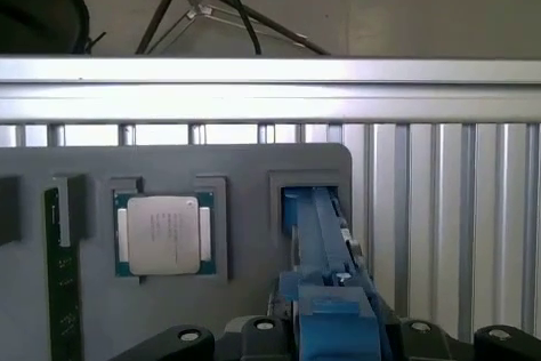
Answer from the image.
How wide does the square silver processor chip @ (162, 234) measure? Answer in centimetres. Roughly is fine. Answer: For the square silver processor chip @ (162, 234), the width is 4 cm.
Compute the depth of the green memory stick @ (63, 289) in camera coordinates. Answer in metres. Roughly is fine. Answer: The green memory stick @ (63, 289) appears at a camera distance of 0.24 m.
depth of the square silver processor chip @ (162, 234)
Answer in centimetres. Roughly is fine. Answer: From where the picture was taken, the square silver processor chip @ (162, 234) is about 24 cm away.
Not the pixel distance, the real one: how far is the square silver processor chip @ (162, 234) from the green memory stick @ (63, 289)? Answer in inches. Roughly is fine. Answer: Straight-line distance, the square silver processor chip @ (162, 234) to the green memory stick @ (63, 289): 2 in.
